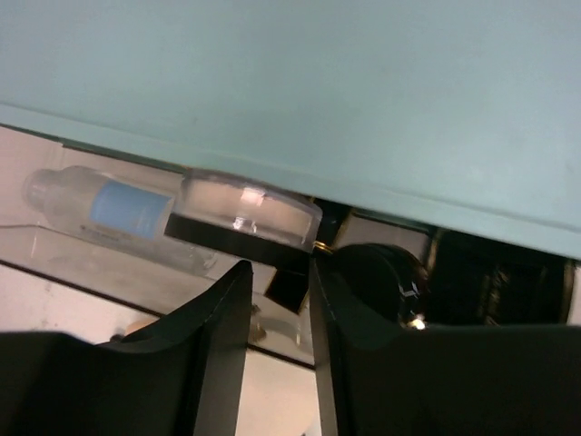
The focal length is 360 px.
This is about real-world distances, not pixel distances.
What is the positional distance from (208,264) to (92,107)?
0.593 ft

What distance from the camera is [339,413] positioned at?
0.208 ft

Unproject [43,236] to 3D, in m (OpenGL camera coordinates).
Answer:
(-0.241, -0.015, -0.343)

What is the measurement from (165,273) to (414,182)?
0.25 m

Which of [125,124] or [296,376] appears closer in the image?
[125,124]

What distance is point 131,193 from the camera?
0.18 metres

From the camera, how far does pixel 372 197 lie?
4.92 inches

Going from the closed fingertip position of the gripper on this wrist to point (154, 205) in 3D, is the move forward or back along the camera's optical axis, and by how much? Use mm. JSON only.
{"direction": "forward", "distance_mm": 30}

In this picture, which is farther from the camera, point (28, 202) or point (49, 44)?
point (28, 202)

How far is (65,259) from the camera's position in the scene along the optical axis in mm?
337

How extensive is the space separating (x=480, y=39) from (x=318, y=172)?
71 millimetres

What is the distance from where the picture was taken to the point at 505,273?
16.4cm

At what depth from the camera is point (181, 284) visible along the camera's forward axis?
31.2cm

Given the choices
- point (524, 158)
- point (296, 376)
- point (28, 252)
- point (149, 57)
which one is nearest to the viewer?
point (524, 158)

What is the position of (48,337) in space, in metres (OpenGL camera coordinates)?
(-0.023, -0.011, -0.034)

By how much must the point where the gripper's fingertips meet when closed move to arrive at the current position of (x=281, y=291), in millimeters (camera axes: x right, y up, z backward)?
(0, -16, -29)

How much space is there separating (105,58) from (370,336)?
0.15m

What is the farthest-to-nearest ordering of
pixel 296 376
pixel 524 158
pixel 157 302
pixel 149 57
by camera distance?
pixel 157 302 → pixel 296 376 → pixel 149 57 → pixel 524 158

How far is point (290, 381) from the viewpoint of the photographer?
0.900ft

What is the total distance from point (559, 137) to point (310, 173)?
82 millimetres

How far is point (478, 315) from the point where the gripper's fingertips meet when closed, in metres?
0.10

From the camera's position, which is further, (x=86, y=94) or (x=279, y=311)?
(x=279, y=311)

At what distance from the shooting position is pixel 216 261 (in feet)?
1.00

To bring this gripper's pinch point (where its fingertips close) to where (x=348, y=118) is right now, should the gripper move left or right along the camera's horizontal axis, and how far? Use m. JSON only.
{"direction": "right", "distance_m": 0.025}

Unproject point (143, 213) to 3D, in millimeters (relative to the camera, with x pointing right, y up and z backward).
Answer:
(-74, 4, -179)

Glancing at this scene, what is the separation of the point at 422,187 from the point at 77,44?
0.15 metres

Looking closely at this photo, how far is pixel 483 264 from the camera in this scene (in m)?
0.17
